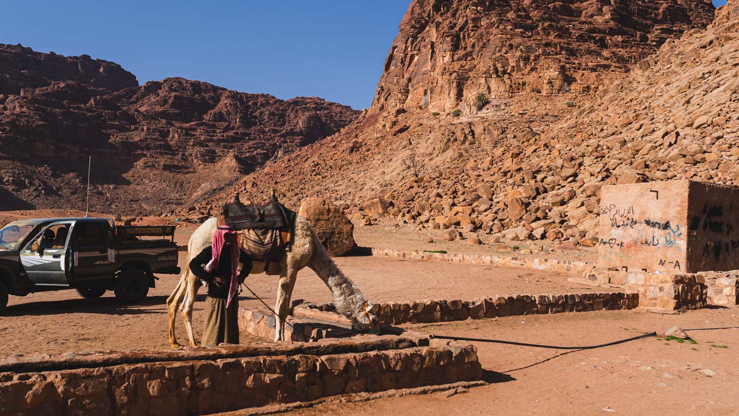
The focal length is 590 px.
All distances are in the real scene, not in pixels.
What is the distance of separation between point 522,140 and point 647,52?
3349 centimetres

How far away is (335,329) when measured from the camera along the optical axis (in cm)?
722

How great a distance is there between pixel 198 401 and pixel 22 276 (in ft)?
22.2

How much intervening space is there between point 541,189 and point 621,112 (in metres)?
11.3

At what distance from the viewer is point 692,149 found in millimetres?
26022

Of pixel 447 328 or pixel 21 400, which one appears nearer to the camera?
pixel 21 400

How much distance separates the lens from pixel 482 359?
7489mm

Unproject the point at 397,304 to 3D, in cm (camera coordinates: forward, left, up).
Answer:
(925, -45, -153)

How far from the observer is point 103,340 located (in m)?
7.77

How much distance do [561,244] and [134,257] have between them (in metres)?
17.3

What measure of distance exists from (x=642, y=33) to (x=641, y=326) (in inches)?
2954

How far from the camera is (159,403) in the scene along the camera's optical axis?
471 cm

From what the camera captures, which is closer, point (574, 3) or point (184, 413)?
point (184, 413)

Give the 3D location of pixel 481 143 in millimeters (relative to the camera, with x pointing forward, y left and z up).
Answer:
(55185, -10484, 6048)

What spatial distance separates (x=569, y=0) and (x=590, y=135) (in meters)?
49.4

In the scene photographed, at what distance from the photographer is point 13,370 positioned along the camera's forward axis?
4.33m

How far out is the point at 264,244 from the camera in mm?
6887

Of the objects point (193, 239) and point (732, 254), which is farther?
point (732, 254)

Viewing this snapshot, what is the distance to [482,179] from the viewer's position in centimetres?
3949

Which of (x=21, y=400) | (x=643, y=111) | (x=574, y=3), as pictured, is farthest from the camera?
(x=574, y=3)

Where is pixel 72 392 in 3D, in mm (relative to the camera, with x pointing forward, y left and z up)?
(4365, 2250, -1397)

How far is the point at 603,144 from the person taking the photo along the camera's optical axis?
32.9 m

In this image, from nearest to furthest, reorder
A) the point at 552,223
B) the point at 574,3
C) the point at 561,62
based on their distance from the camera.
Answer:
the point at 552,223, the point at 561,62, the point at 574,3
